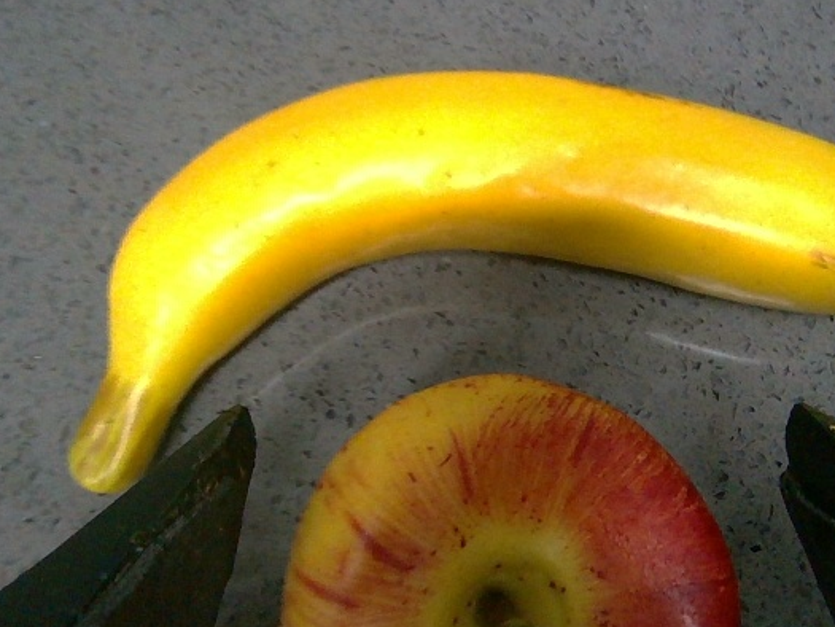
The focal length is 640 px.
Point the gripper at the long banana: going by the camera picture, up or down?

up

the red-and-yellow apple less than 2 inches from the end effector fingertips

yes

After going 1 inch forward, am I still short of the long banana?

yes

